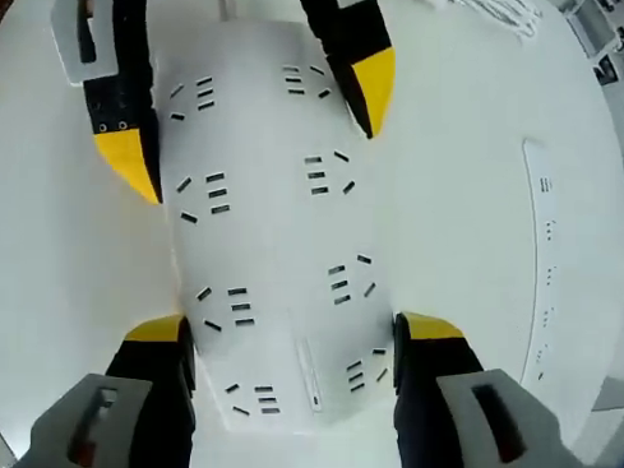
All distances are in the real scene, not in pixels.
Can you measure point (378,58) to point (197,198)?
Approx. 9.1 cm.
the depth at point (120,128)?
Approx. 7.3 cm.
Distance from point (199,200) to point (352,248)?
Approx. 6.5 cm.
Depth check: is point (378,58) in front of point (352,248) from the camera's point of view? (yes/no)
Yes.
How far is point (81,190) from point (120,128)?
Approx. 7.6 cm.
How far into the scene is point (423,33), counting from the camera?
Approx. 15.5 cm.
